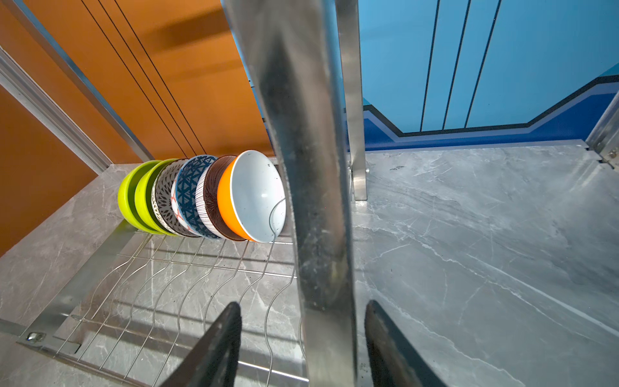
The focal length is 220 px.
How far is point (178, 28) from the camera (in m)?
0.40
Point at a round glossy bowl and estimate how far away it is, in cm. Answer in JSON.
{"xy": [250, 190], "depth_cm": 29.8}
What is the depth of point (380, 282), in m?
0.27
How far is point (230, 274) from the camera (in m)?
0.32
